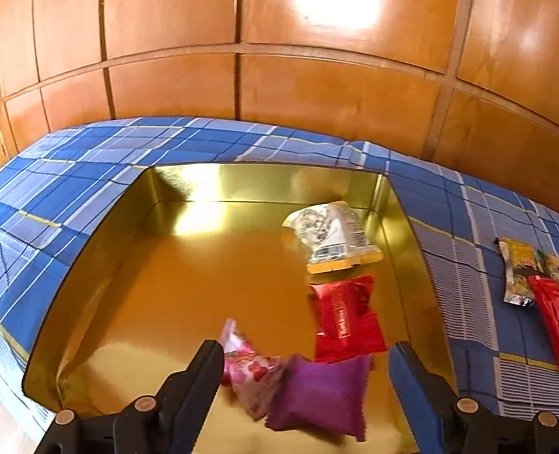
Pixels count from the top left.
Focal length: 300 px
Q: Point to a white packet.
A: (331, 238)
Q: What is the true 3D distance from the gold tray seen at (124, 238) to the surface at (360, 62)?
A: about 45.5 centimeters
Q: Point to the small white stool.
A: not visible
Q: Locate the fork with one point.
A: not in frame
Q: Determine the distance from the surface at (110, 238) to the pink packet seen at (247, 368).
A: about 18.7 centimeters
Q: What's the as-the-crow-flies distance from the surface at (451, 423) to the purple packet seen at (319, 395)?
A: about 10.3 centimeters
